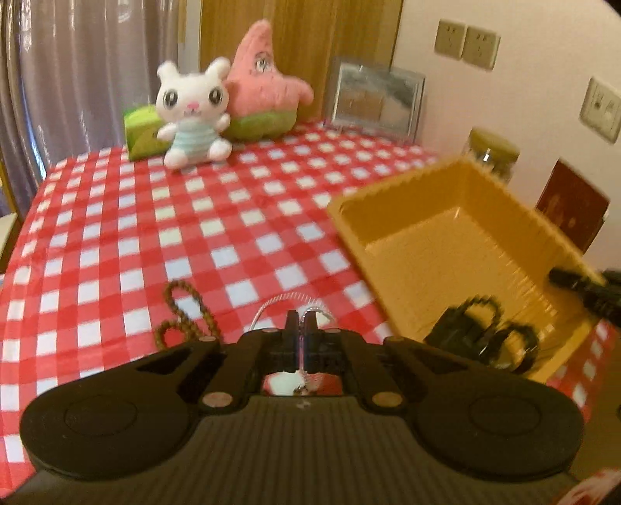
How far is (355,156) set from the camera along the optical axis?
537 mm

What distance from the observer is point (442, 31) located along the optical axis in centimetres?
47.1

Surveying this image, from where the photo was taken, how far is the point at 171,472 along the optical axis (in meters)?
0.035

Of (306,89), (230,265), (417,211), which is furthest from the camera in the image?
(306,89)

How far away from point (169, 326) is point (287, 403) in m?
0.211

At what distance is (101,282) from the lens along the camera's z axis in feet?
0.836

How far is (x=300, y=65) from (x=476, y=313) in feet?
1.963

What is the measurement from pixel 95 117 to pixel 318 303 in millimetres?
1400

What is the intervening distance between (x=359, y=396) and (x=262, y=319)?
204 millimetres

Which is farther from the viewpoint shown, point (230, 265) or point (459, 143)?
point (459, 143)

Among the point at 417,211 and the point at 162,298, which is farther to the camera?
the point at 417,211

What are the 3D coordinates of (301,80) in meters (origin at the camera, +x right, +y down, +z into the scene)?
(-0.003, -0.382, 0.590)

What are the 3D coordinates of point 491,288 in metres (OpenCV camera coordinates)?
(0.211, 0.047, 0.273)

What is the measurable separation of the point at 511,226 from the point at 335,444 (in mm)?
336

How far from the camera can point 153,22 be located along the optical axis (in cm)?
85.2

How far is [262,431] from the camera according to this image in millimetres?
50

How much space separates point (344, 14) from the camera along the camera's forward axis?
50.9cm

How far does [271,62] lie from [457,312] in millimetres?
530

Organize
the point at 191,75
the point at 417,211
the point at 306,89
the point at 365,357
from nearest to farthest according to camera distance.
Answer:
the point at 365,357 < the point at 417,211 < the point at 191,75 < the point at 306,89

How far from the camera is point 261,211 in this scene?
1.239 ft

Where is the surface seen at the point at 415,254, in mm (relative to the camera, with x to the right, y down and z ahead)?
(134, 9, 327)

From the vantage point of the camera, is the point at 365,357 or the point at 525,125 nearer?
the point at 365,357

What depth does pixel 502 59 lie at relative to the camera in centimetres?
38.1
